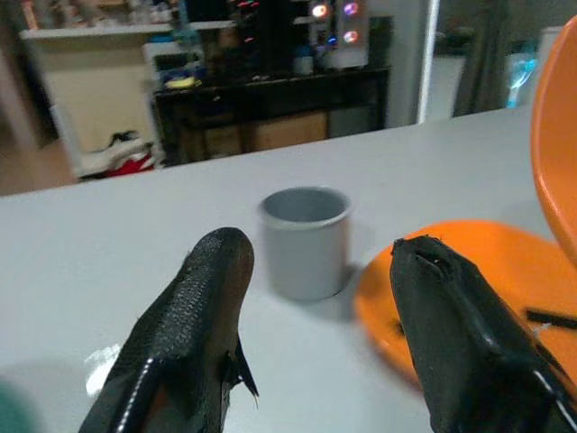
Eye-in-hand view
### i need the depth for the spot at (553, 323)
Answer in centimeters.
27.0 centimeters

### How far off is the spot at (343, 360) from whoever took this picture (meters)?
0.267 meters

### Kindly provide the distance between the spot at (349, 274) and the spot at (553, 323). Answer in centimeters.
16.2 centimeters

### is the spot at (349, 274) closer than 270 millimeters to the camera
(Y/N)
N

